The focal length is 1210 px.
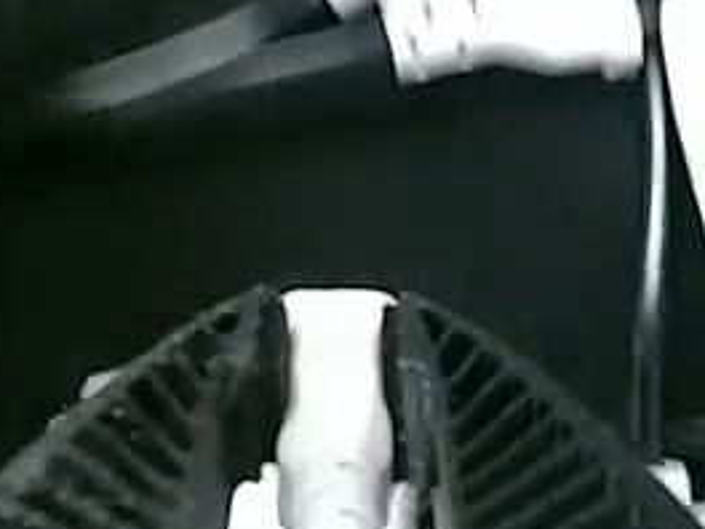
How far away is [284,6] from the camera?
20.5cm

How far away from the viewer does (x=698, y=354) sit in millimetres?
190

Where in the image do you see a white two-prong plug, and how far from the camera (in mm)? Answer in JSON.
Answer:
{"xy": [335, 479], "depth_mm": 123}

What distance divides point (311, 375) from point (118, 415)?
0.086ft

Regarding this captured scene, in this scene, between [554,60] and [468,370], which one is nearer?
[468,370]

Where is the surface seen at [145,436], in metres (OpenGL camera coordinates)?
(-0.018, -0.015, -0.110)

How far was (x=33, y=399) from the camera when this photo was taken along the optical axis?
20.9 centimetres

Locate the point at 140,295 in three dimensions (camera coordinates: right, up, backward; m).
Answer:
(-0.036, -0.005, -0.207)

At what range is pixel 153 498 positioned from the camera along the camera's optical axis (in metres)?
0.104

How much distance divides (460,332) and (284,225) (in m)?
0.081

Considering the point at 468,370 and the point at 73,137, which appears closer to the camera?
the point at 468,370

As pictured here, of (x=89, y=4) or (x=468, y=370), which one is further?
(x=89, y=4)

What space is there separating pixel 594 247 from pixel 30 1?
10.7cm

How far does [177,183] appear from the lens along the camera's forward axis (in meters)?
0.207

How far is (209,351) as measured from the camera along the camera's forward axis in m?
0.123

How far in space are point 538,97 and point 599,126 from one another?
11mm

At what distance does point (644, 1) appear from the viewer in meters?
0.192

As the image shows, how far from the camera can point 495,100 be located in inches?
7.79
